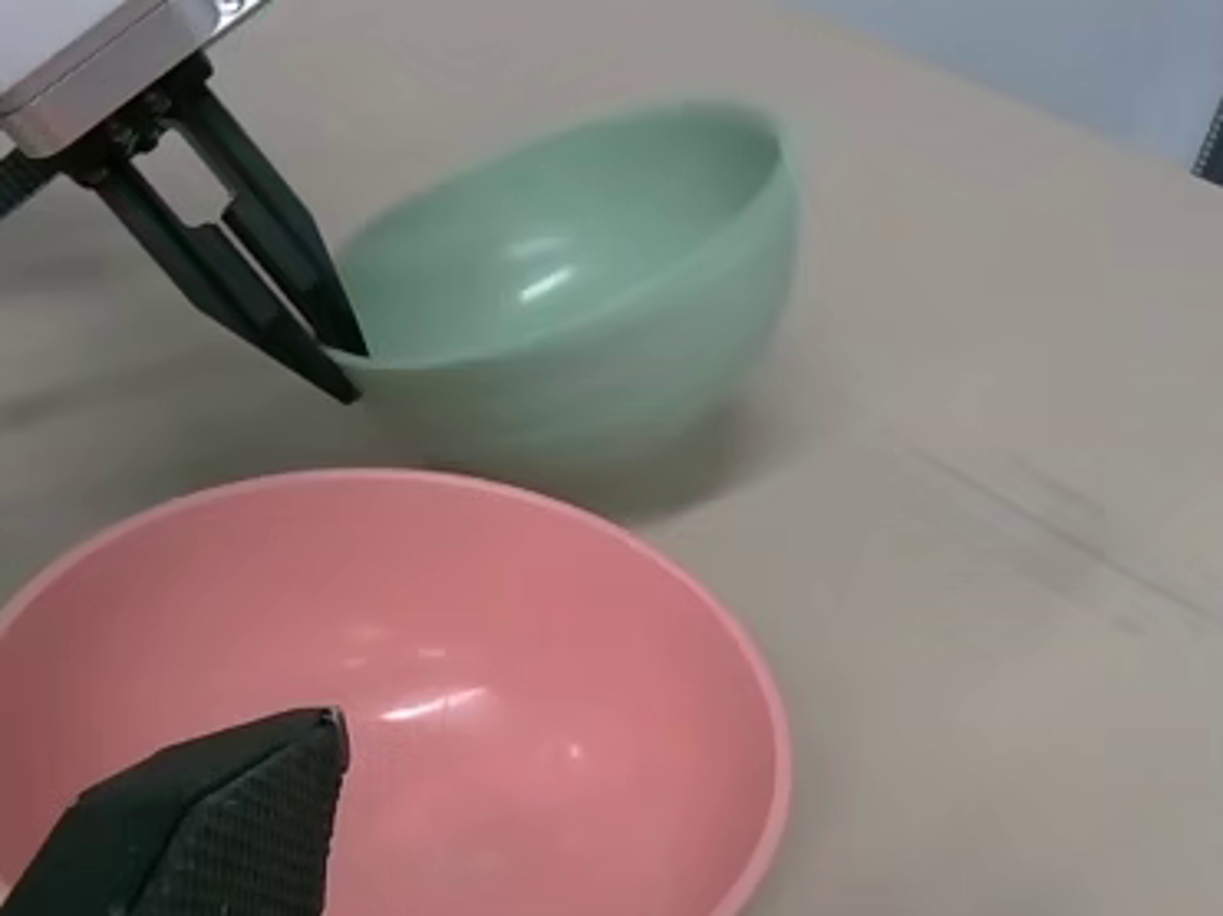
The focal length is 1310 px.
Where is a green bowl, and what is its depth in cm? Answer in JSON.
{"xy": [479, 278], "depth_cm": 38.3}
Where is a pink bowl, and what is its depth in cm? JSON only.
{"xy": [562, 812], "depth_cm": 26.9}
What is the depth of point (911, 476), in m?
0.403
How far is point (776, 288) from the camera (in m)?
0.333
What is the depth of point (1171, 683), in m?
0.346
